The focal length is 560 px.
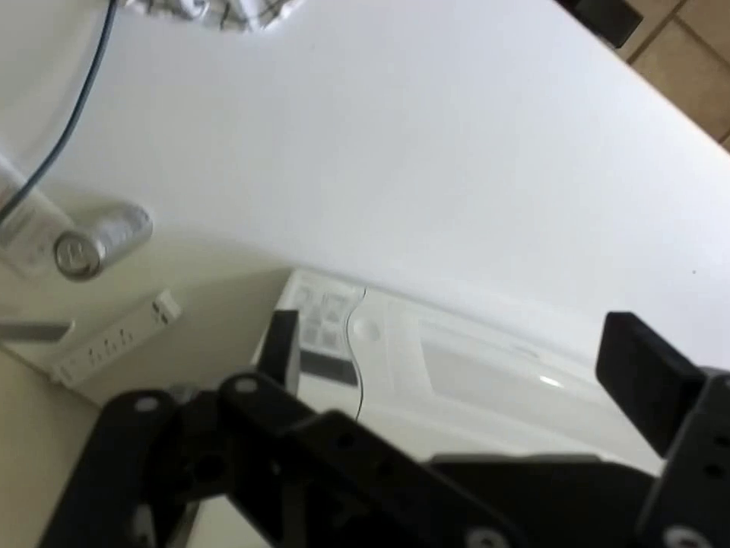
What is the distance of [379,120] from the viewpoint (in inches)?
26.89

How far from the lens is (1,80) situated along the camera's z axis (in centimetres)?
67.5

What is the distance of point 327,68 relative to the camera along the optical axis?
0.667 meters

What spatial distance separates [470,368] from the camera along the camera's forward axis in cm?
65.0

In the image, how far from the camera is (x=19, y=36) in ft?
2.164

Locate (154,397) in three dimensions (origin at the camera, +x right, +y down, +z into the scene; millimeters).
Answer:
(-42, 24, 108)

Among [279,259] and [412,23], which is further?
[279,259]

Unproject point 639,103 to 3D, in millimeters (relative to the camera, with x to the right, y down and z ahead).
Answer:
(321, -200, 673)

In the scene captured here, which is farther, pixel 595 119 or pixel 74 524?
pixel 595 119

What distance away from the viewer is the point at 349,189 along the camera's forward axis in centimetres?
70.8

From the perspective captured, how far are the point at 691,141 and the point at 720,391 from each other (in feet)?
2.217

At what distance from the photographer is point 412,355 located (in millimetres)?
633

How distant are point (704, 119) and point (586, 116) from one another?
80.0 cm

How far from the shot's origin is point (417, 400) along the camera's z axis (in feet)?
1.846

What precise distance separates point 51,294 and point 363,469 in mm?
809

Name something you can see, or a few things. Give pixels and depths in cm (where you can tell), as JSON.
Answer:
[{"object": "power strip", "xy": [116, 339], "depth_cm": 78.0}, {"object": "cable", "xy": [52, 153]}]
